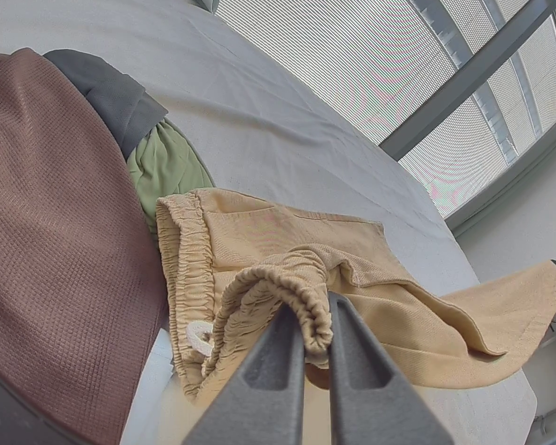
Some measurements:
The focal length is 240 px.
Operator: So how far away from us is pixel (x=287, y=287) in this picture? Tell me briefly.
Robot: 7.9 centimeters from the camera.
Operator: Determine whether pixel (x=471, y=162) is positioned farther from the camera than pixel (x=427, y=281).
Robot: Yes
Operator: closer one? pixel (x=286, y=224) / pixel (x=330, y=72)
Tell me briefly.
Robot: Pixel (x=286, y=224) is the nearer one.
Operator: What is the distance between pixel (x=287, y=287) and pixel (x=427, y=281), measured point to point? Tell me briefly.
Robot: Just about 60.6 centimeters.
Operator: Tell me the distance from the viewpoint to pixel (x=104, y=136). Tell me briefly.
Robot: I'd say 17.3 centimeters.
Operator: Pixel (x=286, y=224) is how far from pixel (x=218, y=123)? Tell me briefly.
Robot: It comes to 20.1 centimeters.
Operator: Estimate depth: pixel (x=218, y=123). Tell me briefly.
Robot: That's 36.2 centimeters.
